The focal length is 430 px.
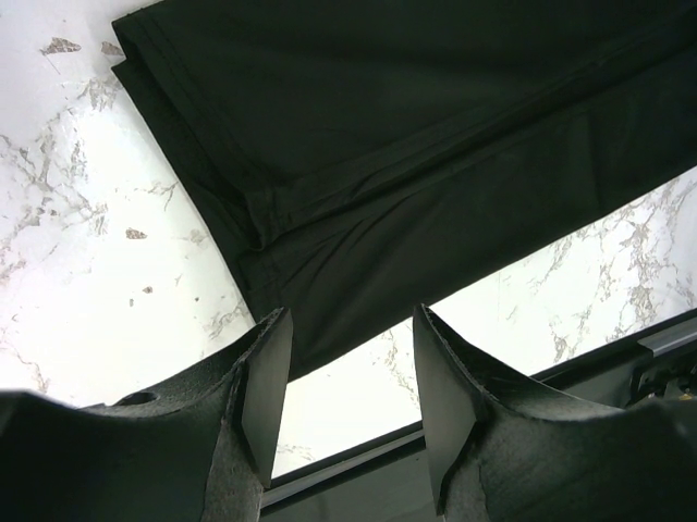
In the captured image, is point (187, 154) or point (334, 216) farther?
point (334, 216)

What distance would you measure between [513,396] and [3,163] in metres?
0.24

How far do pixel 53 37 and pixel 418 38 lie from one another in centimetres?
18.0

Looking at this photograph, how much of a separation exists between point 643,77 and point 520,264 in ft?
0.53

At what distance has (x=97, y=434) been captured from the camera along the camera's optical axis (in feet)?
0.14

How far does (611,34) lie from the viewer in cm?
28.4

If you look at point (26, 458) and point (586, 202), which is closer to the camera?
point (26, 458)

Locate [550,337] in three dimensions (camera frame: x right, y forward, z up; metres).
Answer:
(0.179, 0.388, -0.068)

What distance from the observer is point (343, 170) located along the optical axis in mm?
251

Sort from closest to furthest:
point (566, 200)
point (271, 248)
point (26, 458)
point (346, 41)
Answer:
point (26, 458) → point (346, 41) → point (271, 248) → point (566, 200)

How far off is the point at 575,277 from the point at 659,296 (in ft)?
0.43

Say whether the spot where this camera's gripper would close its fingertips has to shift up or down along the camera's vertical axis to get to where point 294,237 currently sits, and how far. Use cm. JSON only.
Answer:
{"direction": "up", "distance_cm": 3.4}

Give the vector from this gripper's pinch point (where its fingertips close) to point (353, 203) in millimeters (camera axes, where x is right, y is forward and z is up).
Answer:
(1, 115, 55)

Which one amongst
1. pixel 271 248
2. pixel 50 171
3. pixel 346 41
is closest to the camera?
pixel 50 171

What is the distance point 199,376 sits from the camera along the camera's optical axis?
0.283ft

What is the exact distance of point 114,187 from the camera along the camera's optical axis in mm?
217

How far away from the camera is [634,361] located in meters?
0.45

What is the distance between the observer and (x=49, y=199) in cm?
20.9

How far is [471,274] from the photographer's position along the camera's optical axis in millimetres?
320

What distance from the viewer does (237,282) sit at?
0.26 meters

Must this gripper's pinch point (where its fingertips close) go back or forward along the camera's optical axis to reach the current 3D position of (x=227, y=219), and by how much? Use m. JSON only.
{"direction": "forward", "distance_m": 0.091}

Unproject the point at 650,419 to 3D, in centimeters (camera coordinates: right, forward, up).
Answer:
(2.5, 3.5, -1.3)

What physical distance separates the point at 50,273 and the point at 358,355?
0.651 ft

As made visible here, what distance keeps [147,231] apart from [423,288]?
183 millimetres

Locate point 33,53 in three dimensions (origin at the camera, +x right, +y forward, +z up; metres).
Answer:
(-0.142, 0.186, 0.092)

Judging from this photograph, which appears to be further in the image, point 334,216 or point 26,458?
point 334,216

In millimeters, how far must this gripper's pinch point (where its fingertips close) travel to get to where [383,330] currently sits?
162
